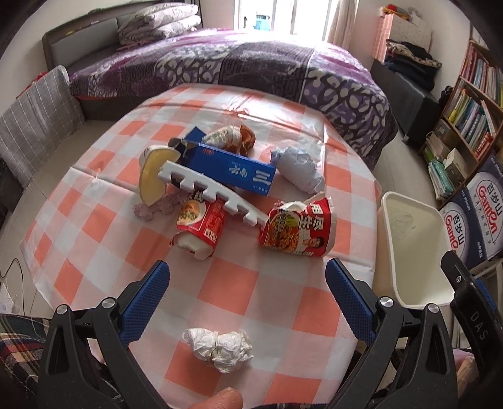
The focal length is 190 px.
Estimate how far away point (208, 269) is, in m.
0.203
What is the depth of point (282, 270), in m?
0.207
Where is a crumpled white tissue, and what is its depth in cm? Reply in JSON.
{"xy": [218, 348], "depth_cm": 13.3}
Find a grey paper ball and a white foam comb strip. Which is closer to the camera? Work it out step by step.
Grey paper ball: pixel (299, 168), depth: about 23.2 cm
White foam comb strip: pixel (215, 193), depth: about 18.9 cm
Comparison: 18.9 < 23.2
Closer: white foam comb strip
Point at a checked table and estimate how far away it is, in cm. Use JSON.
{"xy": [104, 252], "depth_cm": 19.8}
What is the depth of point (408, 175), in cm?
73.0
